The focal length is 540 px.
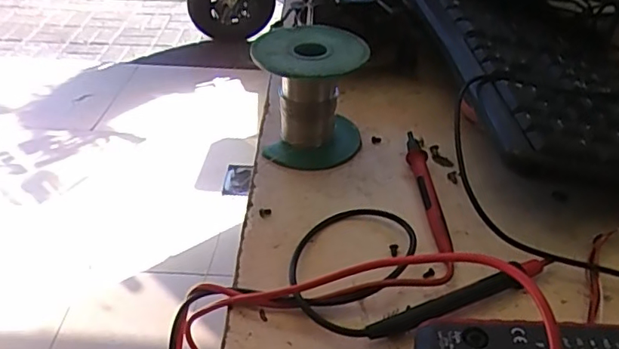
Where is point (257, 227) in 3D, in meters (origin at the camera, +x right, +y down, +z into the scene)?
(-0.028, 0.029, 0.296)

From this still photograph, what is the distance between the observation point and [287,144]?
13.58 inches

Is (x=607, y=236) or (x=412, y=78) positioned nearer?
(x=607, y=236)

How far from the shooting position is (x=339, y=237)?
290 millimetres

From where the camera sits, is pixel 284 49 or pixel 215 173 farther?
pixel 215 173

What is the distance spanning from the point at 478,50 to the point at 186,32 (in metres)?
1.832

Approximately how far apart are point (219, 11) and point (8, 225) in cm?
101.3

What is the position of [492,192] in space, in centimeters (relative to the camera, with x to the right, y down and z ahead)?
(10.9, 1.1, 32.3)

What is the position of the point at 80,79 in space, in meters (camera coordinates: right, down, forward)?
(-0.720, -0.298, 1.711)

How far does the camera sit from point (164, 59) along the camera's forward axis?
6.462 feet

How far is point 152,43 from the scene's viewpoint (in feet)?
6.714

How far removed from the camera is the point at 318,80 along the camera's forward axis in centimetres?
30.7

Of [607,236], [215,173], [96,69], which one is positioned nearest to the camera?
[607,236]

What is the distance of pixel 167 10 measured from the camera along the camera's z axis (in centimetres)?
216.9

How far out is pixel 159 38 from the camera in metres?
2.057

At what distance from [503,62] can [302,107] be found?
0.134 metres

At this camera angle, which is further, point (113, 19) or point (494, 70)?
point (113, 19)

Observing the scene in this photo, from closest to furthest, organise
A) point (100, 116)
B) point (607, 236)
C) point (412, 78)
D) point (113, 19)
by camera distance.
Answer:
1. point (607, 236)
2. point (412, 78)
3. point (100, 116)
4. point (113, 19)

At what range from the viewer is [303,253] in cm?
27.5

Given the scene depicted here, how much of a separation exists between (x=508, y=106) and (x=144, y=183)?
1.334m

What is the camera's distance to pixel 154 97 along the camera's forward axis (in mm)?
1643

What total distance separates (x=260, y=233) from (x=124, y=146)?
130.3 cm

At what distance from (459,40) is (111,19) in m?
1.891
